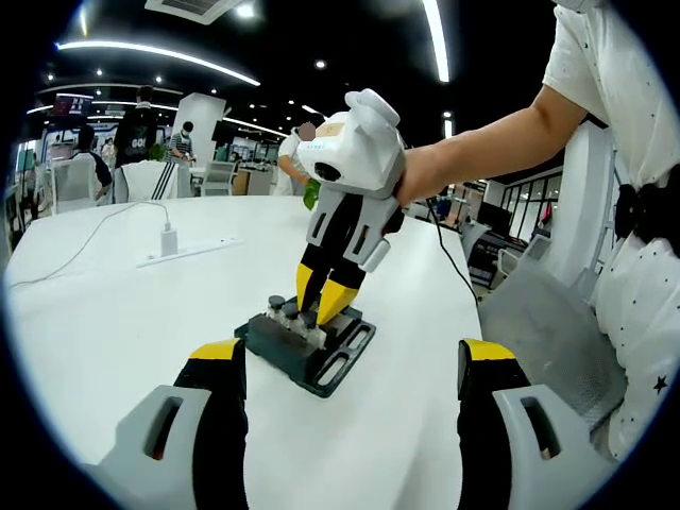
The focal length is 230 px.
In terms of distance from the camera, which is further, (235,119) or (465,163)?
(235,119)

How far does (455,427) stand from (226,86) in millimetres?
6308

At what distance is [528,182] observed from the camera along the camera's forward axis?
424.6 cm

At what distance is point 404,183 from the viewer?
21.1 cm

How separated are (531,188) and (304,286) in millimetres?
6131

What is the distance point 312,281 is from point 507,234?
11.782 feet

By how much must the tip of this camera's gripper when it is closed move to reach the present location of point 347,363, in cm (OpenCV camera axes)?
(-0.4, 7.8, 12.5)

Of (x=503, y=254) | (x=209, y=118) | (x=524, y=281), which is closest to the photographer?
(x=524, y=281)

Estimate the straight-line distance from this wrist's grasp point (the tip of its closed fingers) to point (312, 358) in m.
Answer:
0.108

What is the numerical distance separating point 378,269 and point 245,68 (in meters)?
4.861

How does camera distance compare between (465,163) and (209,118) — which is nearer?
(465,163)

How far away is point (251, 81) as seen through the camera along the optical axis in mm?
3496

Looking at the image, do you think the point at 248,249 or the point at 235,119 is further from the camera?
the point at 235,119

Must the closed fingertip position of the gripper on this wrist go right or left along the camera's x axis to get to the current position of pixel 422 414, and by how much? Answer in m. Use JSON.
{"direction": "right", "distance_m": 0.077}

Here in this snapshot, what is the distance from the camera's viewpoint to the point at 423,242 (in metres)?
1.059

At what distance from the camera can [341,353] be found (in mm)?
256

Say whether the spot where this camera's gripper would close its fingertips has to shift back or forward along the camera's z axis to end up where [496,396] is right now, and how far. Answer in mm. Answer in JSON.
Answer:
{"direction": "back", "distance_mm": 62}

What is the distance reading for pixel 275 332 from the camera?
213mm

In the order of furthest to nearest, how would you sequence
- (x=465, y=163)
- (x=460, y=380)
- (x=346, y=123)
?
1. (x=465, y=163)
2. (x=346, y=123)
3. (x=460, y=380)

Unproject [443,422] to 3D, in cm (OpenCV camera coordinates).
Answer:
(10.4, 19.0, 17.3)

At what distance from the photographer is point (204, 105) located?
409.4 centimetres

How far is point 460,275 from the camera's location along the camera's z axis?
62.1 centimetres

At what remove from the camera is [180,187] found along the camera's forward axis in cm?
87.8

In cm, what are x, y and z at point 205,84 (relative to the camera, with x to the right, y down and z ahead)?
(-348.4, -400.8, 353.6)

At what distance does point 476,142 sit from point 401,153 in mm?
106

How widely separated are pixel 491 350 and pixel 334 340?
19.3cm

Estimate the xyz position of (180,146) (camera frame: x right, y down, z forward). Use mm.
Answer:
(-3137, -1909, 2996)
